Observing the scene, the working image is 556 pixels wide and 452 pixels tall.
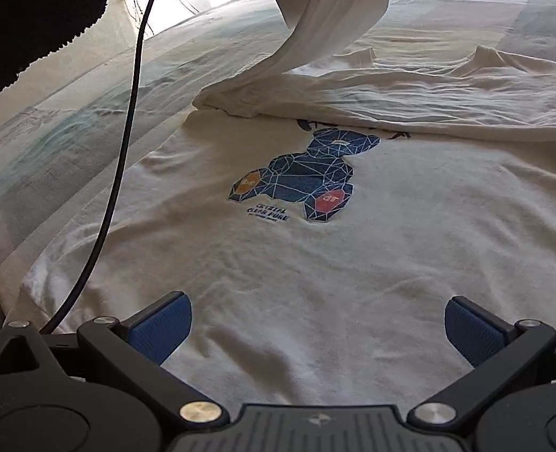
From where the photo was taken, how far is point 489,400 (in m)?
0.057

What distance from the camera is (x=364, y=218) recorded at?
252 millimetres

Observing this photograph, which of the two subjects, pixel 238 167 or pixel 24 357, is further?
pixel 238 167

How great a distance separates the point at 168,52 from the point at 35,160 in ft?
1.478

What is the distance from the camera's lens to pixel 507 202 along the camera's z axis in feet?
0.714

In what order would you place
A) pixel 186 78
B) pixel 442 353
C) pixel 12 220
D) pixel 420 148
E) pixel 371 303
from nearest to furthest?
pixel 442 353 → pixel 371 303 → pixel 420 148 → pixel 12 220 → pixel 186 78

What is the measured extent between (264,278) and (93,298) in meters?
0.131

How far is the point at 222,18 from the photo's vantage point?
108.3 cm

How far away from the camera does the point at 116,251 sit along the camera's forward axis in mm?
307

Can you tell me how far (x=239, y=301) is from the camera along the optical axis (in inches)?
8.93

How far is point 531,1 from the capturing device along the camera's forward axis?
587 millimetres

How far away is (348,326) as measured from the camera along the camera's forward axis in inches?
7.68

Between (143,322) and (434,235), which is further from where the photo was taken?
(434,235)

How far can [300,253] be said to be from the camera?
0.802ft

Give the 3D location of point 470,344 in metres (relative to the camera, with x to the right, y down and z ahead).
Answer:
(0.057, 0.037, 0.107)

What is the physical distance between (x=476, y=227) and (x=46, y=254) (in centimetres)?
36.2

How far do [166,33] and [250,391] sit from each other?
132.2 centimetres

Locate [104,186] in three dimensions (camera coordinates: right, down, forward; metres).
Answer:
(-0.192, -0.041, 0.408)

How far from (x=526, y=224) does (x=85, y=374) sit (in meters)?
0.228

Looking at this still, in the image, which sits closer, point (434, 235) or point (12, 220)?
point (434, 235)

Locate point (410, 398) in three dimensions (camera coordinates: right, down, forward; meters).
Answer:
(0.055, 0.076, 0.154)

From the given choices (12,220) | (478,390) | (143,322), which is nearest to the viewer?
(478,390)

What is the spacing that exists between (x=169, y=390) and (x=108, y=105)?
28.58 inches
